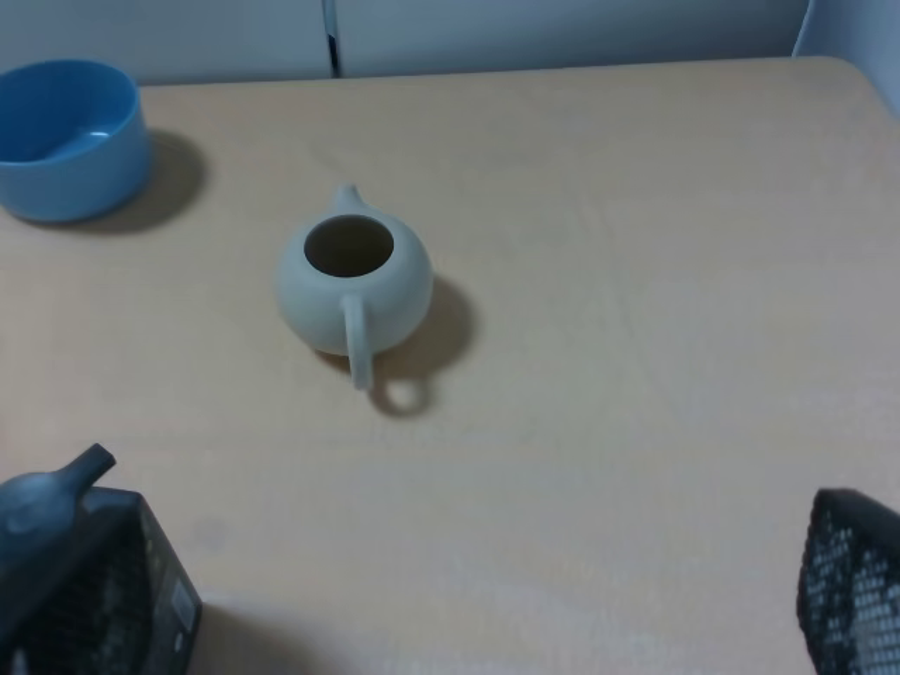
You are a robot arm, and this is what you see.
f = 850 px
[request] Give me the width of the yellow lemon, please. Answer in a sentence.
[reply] The camera can't see the yellow lemon from here.
[request] What's the minimum gripper opening that fits around the pitcher? Tell me briefly.
[reply] Close to 8.0 cm.
